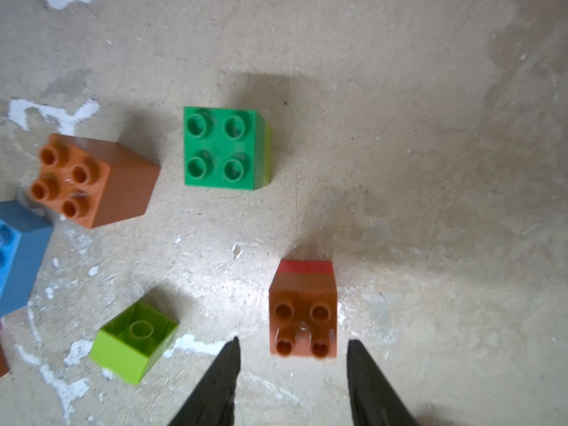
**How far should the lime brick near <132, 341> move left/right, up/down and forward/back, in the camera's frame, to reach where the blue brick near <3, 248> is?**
left: 8.2 cm / up: 4.7 cm / forward: 0.8 cm

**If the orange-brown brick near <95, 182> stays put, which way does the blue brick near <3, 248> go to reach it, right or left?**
right

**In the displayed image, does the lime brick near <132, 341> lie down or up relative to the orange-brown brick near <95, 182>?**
down

